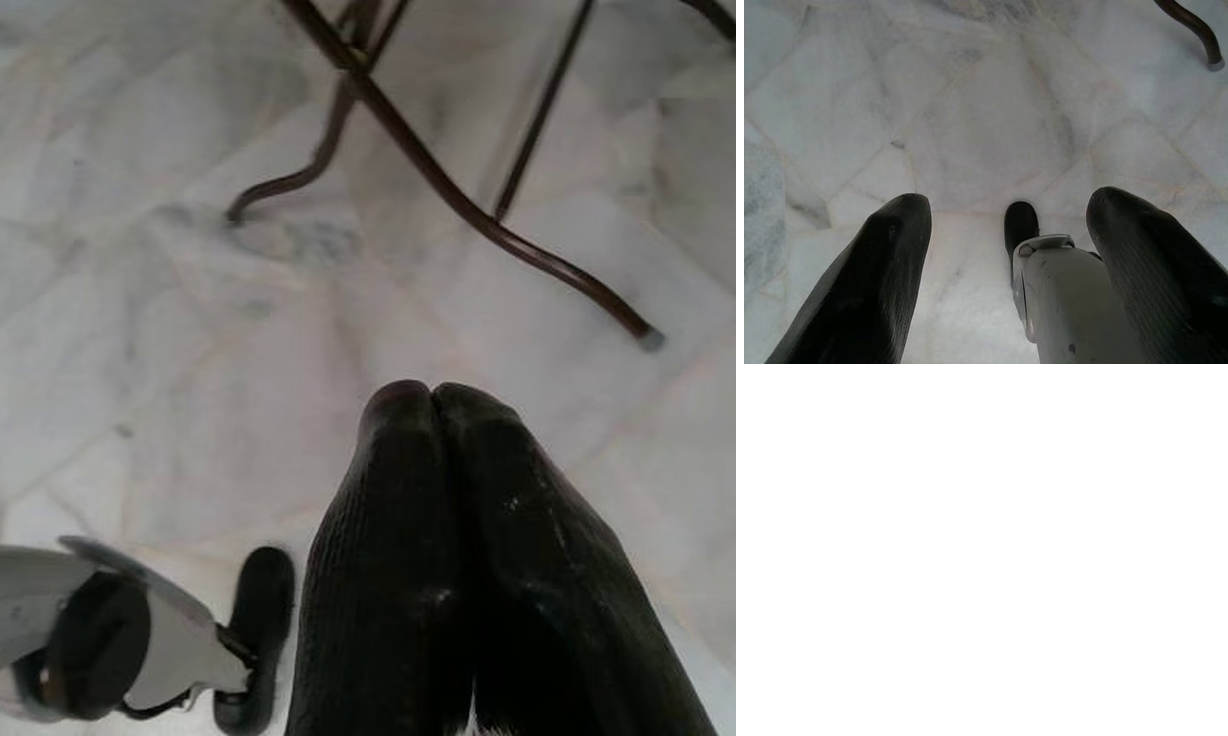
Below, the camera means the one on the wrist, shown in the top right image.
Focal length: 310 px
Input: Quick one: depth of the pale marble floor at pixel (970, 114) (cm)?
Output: 66.5 centimeters
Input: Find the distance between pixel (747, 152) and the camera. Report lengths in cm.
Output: 68.4 centimeters
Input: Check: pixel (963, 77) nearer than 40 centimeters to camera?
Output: nope
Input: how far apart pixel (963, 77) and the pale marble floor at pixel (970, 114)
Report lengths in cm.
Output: 8.4 centimeters
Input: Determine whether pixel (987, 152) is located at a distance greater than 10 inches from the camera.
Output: yep
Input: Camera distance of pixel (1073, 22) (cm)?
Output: 67.1 centimeters
